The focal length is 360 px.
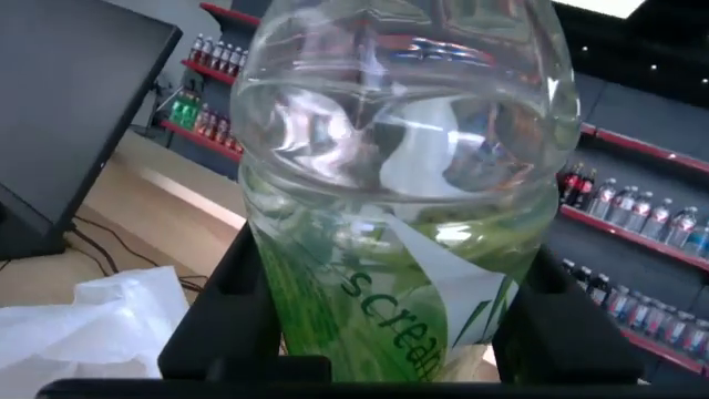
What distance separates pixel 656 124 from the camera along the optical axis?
1.681m

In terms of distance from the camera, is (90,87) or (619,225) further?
(619,225)

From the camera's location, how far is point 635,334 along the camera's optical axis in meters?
1.502

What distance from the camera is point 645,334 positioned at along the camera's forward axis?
151.5cm

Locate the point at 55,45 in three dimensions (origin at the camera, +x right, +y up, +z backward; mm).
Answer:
(-336, 175, -402)

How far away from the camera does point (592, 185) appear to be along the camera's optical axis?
62.38 inches

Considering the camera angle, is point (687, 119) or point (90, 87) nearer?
point (90, 87)

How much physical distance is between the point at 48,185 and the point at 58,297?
0.143 metres

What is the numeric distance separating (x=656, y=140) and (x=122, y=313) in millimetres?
2159

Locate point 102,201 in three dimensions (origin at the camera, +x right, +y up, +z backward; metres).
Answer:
(-0.468, 0.001, -0.666)

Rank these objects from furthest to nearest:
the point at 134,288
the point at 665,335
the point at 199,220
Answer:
the point at 665,335, the point at 199,220, the point at 134,288

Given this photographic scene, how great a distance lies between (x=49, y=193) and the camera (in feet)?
1.271

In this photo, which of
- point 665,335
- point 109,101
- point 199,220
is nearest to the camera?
point 109,101

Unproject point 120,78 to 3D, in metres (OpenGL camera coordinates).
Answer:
(-0.246, 0.130, -0.376)

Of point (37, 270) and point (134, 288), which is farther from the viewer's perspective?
point (37, 270)

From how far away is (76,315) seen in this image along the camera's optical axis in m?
0.300

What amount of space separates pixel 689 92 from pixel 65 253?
2.271 meters

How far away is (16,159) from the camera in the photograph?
15.51 inches

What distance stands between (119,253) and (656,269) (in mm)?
2049

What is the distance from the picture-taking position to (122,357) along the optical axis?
30.9 centimetres

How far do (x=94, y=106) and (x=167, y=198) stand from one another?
0.858 ft

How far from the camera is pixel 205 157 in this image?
2165 millimetres

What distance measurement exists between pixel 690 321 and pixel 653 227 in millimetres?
394
